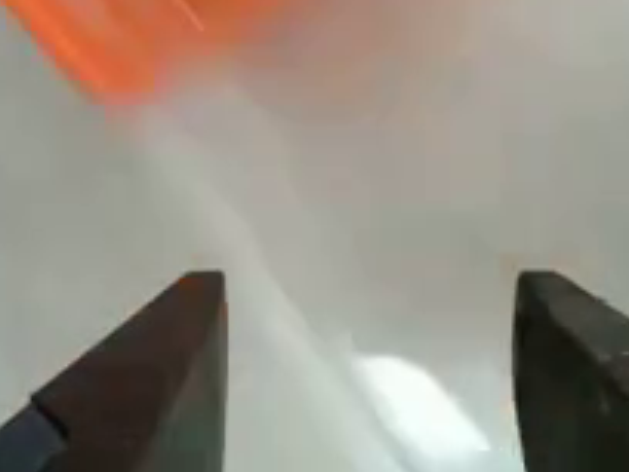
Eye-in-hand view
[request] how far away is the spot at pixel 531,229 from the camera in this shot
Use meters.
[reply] 0.210 meters
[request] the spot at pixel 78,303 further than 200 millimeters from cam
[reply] Yep
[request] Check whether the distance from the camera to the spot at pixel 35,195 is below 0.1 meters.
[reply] Nope
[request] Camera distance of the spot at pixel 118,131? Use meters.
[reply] 0.234 meters
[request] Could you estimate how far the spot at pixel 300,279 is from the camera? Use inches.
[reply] 8.8 inches
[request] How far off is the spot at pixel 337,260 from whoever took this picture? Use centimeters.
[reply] 22.1 centimeters
